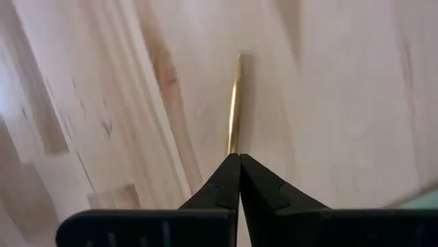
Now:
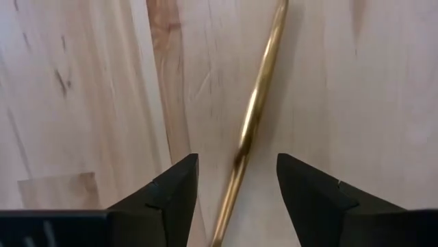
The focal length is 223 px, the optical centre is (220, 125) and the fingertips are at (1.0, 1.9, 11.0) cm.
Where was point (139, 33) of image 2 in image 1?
[151, 89]
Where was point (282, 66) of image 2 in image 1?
[248, 97]
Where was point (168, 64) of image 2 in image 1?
[172, 105]
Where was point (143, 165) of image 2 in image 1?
[165, 176]
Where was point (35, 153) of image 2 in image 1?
[95, 175]
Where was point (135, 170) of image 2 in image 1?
[161, 179]
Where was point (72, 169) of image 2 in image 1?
[119, 183]
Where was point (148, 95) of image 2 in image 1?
[162, 128]
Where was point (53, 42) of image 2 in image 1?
[99, 104]
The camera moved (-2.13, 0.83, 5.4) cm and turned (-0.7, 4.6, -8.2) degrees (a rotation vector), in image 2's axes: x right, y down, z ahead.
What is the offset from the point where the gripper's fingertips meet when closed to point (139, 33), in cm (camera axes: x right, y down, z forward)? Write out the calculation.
Match in image 1: (151, 89)
Lens distortion: small
Corrected for the turn = (151, 89) rotated by (0.7, -4.6, 8.2) degrees = (137, 74)
Disparity in y = 74 - 33 = 41 px
Pixels from centre = 74 - 125 = -51 px
Depth = (focal length * move down - pixels from centre * move ahead) / disparity = (223 * 0.83 - (-51) * 5.4) / 41 = (185.09 - (-275.4)) / 41 = 460.49 / 41 = 11.2 cm
Right of the camera = (x - centre x) * depth / focal length = (139 - 220) * 11.2 / 223 = -4.1 cm
Down from the camera = (y - centre y) * depth / focal length = (33 - 125) * 11.2 / 223 = -4.6 cm
Offset = (right, down, depth) - fingertips = (-4.1, -4.6, 11.2) - (1.0, 1.9, 11.0) = (-5.1, -6.5, 0.2) cm
Between the fingers? no
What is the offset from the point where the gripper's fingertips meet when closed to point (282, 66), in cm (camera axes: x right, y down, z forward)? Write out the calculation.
Match in image 1: (248, 97)
Lens distortion: small
Corrected for the turn = (248, 97) rotated by (0.7, -4.6, 8.2) degrees = (234, 97)
Disparity in x = 234 - 282 = -48 px
Pixels from centre = 234 - 220 = 14 px
Depth = (focal length * move right - pixels from centre * move ahead) / disparity = (223 * (-2.13) - 14 * 5.4) / (-48) = (-474.99 - 75.6) / (-48) = -550.59 / (-48) = 11.5 cm
Right of the camera = (x - centre x) * depth / focal length = (282 - 220) * 11.5 / 223 = 3.2 cm
Down from the camera = (y - centre y) * depth / focal length = (66 - 125) * 11.5 / 223 = -3.0 cm
Offset = (right, down, depth) - fingertips = (3.2, -3.0, 11.5) - (1.0, 1.9, 11.0) = (2.2, -4.9, 0.5) cm
Between the fingers? no
